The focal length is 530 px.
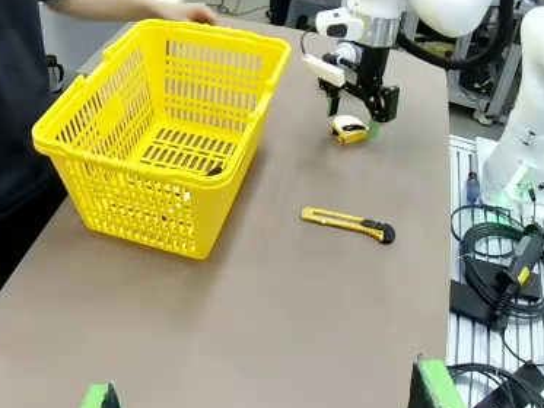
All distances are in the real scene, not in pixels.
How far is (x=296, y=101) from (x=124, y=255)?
0.483 metres

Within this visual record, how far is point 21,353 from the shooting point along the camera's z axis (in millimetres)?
590

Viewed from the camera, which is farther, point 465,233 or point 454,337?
point 465,233

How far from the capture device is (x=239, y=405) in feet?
1.900

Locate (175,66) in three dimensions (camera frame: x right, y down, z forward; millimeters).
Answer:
(-158, -231, 851)

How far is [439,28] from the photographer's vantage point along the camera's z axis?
2.403 ft

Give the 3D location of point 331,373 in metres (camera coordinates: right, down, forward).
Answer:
(0.075, 0.206, 0.620)

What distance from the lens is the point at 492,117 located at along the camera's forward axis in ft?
8.246

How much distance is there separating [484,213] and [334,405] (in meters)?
0.644

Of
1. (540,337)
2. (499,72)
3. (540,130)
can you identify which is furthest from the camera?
(499,72)

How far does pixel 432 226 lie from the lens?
0.813 meters

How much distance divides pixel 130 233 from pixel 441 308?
1.458 ft

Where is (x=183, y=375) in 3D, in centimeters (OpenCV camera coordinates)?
(-10.4, 20.4, 59.9)

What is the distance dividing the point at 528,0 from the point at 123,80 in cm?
214.2

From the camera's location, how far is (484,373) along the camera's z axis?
0.768m

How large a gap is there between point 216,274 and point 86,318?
0.603 feet

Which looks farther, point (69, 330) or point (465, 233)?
point (465, 233)

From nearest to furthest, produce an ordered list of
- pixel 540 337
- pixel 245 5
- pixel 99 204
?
pixel 99 204 < pixel 540 337 < pixel 245 5

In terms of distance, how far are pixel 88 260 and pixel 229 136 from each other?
333mm

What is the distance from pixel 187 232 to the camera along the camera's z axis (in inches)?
26.16

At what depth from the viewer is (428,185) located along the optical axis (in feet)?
2.900

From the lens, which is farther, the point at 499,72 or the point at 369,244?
the point at 499,72

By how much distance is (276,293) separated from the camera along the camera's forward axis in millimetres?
698
